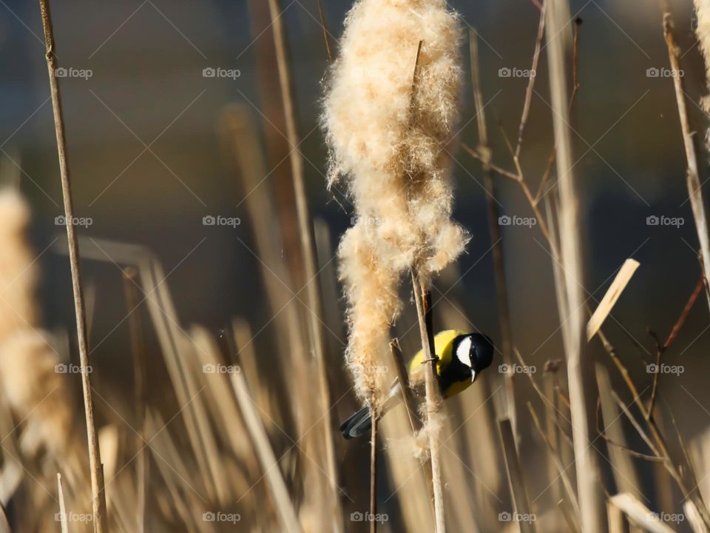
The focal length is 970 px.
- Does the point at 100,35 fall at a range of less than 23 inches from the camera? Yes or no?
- No.
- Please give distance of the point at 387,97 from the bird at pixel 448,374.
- 8.6 inches.
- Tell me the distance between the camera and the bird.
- 27.2 inches.
